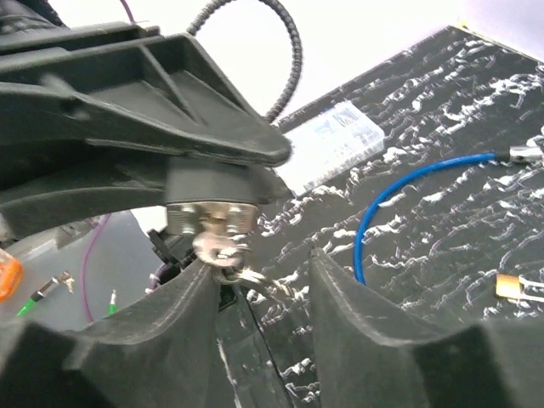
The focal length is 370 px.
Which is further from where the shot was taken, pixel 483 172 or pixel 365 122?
pixel 365 122

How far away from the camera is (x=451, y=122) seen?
68.7cm

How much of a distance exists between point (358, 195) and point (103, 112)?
22.10 inches

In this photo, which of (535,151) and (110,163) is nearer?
(110,163)

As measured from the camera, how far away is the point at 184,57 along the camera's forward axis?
0.17 m

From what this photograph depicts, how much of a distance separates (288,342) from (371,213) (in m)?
0.25

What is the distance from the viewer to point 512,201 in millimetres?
555

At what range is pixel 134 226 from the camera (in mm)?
785

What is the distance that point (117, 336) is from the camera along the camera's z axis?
0.204 feet

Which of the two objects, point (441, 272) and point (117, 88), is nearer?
point (117, 88)

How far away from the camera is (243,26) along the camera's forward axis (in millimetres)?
733

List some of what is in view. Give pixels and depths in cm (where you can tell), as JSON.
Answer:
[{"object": "clear plastic packet", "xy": [332, 140]}, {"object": "blue cable", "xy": [406, 179]}, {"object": "small brass padlock", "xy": [509, 287], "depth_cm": 47.4}, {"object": "small silver key", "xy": [218, 246], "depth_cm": 12.9}]

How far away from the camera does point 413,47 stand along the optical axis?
86.7 centimetres

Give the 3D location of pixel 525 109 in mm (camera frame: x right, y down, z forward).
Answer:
(449, -168, 653)

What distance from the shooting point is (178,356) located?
74mm

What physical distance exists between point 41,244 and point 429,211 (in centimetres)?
83.9

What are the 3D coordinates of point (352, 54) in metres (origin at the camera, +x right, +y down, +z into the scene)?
(0.186, -0.345, 0.857)

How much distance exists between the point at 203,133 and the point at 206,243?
0.135 feet
